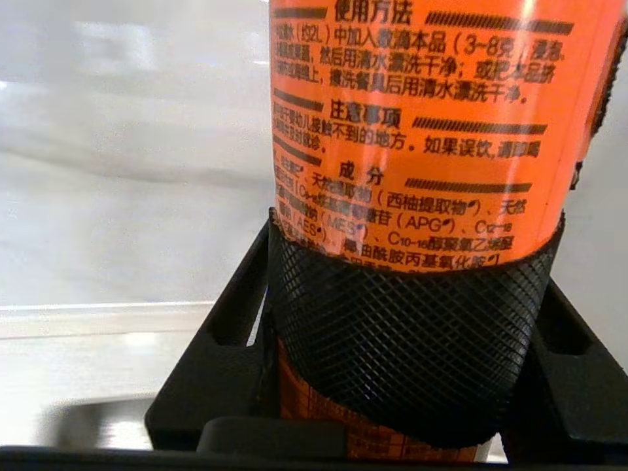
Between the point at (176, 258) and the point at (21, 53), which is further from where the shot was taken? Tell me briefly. The more distant is the point at (176, 258).
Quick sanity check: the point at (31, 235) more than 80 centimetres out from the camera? No.
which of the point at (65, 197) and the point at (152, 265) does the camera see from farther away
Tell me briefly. The point at (152, 265) is further.
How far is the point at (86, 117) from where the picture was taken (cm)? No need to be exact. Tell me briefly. About 38 centimetres.
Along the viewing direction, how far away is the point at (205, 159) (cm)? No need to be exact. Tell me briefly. Close to 43 centimetres.
